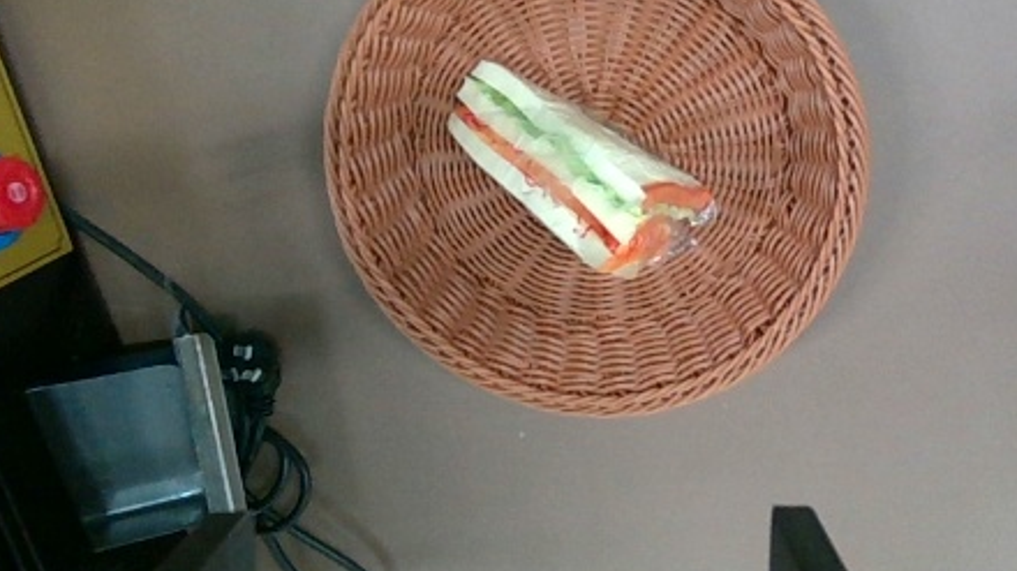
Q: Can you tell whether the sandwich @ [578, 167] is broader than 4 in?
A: nope
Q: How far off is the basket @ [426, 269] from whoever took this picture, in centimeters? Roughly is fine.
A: Approximately 52 cm.
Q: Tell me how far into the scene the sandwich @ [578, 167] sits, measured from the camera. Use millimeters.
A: Approximately 428 mm.
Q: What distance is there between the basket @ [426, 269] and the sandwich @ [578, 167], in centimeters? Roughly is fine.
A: Best guess: 15 cm.
